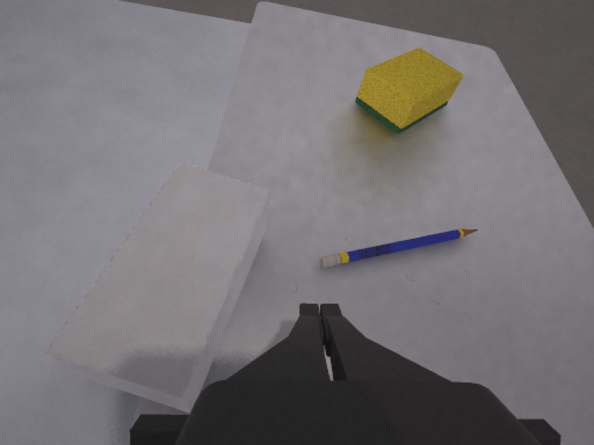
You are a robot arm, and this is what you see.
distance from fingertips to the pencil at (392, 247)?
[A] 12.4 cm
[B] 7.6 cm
A
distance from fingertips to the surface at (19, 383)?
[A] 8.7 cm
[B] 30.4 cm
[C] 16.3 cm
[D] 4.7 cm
C
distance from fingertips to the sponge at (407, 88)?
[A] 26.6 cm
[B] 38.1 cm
A
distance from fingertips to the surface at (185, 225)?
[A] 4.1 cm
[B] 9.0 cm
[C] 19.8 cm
B
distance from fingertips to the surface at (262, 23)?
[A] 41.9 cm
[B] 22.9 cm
A
